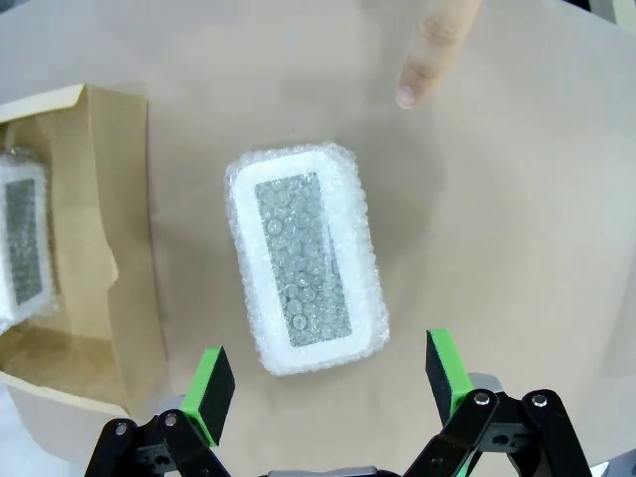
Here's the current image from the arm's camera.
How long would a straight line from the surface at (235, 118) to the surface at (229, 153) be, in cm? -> Around 2.8 cm, point to point.
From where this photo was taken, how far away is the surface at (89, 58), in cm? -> About 24.3 cm from the camera.
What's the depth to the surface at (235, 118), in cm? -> That's 26.1 cm.
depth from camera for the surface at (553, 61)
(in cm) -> Roughly 24.5 cm.
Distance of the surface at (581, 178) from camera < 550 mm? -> yes
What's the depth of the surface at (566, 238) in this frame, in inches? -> Depth: 11.2 in.
